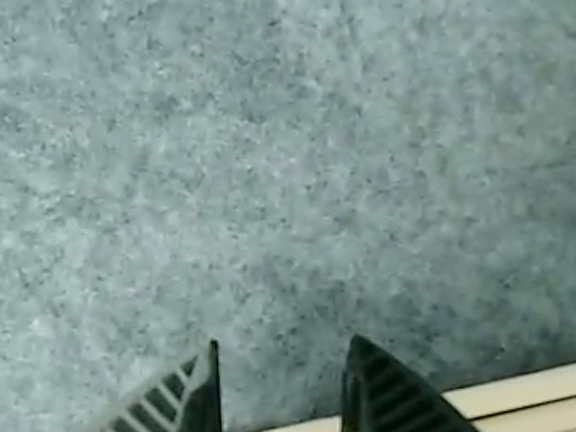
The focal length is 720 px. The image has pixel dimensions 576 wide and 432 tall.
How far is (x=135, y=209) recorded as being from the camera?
0.489 feet

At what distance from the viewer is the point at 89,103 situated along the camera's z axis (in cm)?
15.1

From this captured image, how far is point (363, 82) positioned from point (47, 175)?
67mm

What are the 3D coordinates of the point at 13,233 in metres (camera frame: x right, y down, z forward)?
(-0.057, 0.004, 0.151)

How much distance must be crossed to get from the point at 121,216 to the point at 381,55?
0.06 meters

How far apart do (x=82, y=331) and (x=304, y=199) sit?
53 millimetres

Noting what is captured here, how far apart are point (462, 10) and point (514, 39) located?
1.1 centimetres

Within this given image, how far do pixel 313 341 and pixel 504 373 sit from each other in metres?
0.04

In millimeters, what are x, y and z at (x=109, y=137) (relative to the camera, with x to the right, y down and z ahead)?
(-36, -16, 150)

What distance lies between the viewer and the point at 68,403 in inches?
5.81

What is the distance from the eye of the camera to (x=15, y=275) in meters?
0.15

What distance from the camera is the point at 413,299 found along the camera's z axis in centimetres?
14.3

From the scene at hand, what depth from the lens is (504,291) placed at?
0.466 ft

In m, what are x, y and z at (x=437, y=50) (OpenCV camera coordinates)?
(0.029, -0.032, 0.145)

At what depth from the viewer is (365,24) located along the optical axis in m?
0.15

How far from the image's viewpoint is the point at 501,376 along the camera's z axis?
0.14 metres

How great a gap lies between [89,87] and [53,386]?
0.06 m

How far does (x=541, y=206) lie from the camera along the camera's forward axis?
0.14 m
